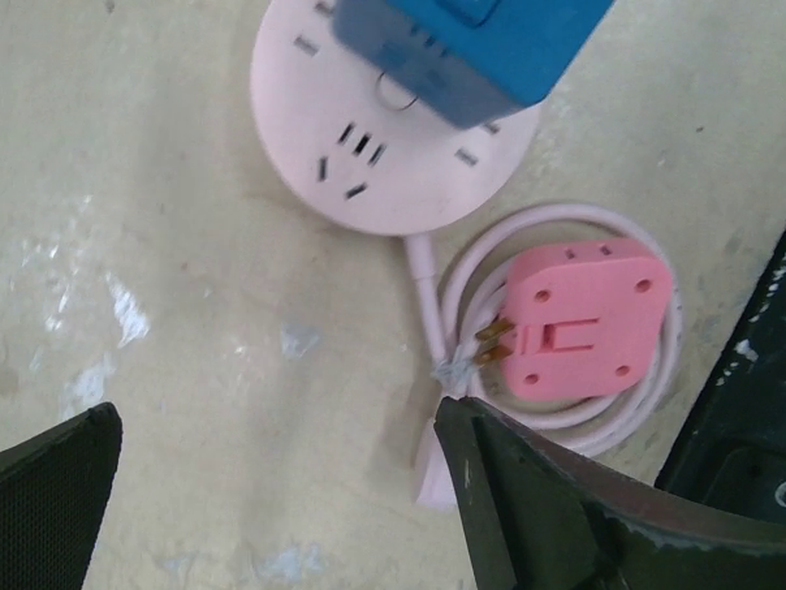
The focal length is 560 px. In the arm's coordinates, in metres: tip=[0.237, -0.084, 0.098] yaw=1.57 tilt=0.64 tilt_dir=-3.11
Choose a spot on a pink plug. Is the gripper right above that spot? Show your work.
Pink plug: pixel (590, 289)
Going straight down, the gripper lands at: (304, 332)
Error right in the picture ≈ 0.103 m
Error up in the picture ≈ 0.024 m
Picture right, in the arm's axes = (cos(yaw), sin(yaw)) = (cos(1.57), sin(1.57)) = (0.001, 1.000)
Picture up, in the arm's axes = (-sin(yaw), cos(yaw)) = (-1.000, 0.001)
Move = error right × picture right + error up × picture up = 0.103 × (0.001, 1.000) + 0.024 × (-1.000, 0.001) = (-0.024, 0.103) m
New position = tip + move = (0.237, -0.084) + (-0.024, 0.103) = (0.213, 0.019) m
Length of the move = √((-0.024)² + 0.103²) = 0.106 m
Lined up (within 0.02 m)? 0.106 ≥ 0.02, so no
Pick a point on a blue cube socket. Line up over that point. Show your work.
Blue cube socket: pixel (479, 55)
Going straight down, the gripper lands at: (304, 332)
Error right in the picture ≈ 0.045 m
Error up in the picture ≈ 0.088 m
Picture right, in the arm's axes = (cos(yaw), sin(yaw)) = (cos(1.57), sin(1.57)) = (0.001, 1.000)
Picture up, in the arm's axes = (-sin(yaw), cos(yaw)) = (-1.000, 0.001)
Move = error right × picture right + error up × picture up = 0.045 × (0.001, 1.000) + 0.088 × (-1.000, 0.001) = (-0.088, 0.045) m
New position = tip + move = (0.237, -0.084) + (-0.088, 0.045) = (0.149, -0.039) m
Length of the move = √((-0.088)² + 0.045²) = 0.099 m
Lined up before moving (within 0.02 m)? 0.099 ≥ 0.02, so no
